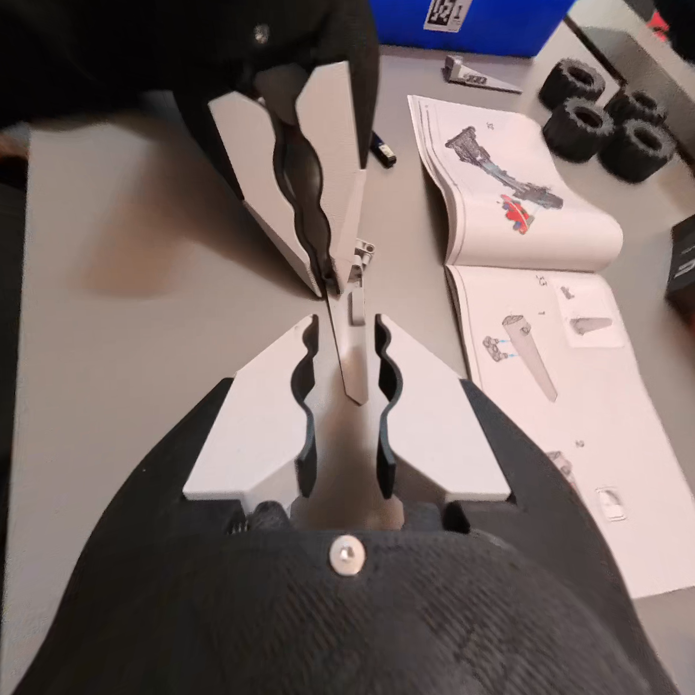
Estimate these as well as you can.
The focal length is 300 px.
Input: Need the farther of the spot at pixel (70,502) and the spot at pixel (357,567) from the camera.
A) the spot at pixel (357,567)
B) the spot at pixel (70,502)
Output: B) the spot at pixel (70,502)
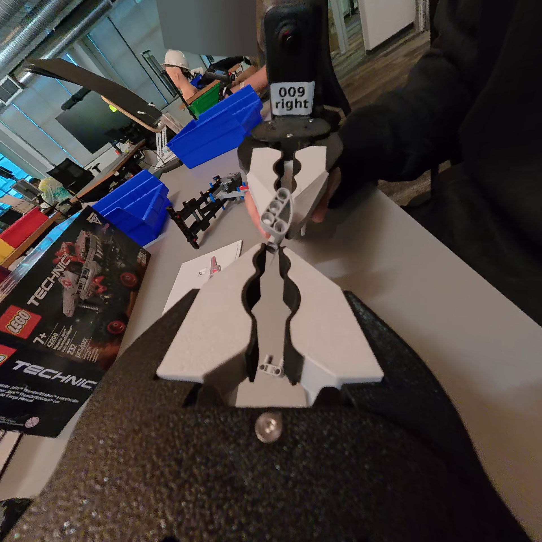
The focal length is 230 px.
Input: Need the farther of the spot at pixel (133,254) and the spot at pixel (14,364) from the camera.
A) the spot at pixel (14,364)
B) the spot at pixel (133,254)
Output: B) the spot at pixel (133,254)
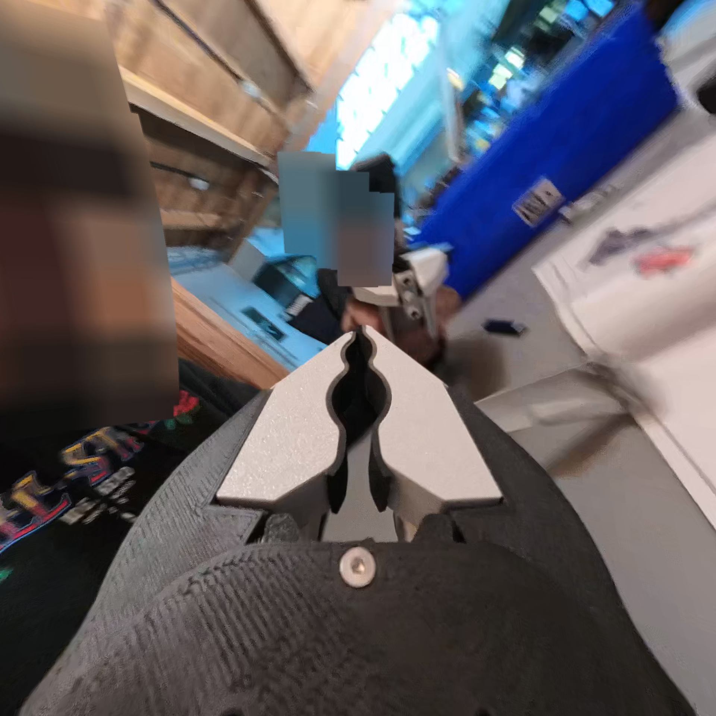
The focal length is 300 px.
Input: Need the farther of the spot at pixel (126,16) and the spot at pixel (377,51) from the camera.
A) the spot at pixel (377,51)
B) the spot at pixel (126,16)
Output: A) the spot at pixel (377,51)
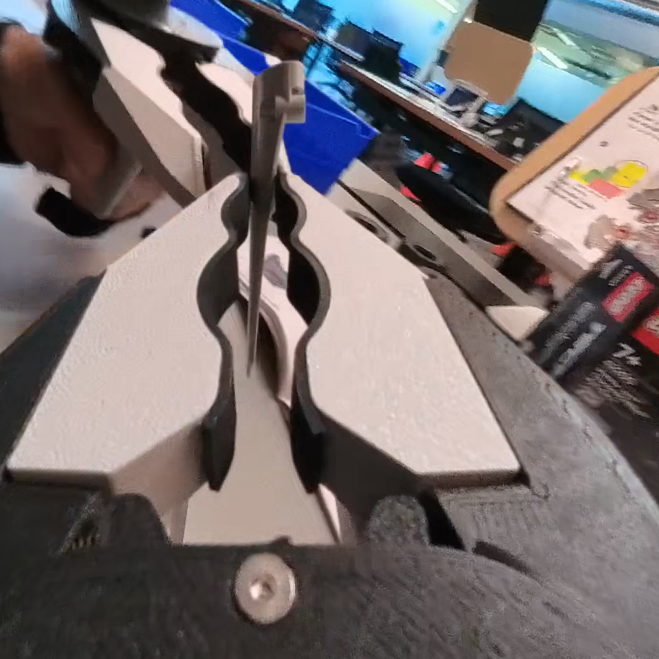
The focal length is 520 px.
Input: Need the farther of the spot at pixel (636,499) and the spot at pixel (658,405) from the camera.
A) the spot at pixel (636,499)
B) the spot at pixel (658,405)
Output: B) the spot at pixel (658,405)
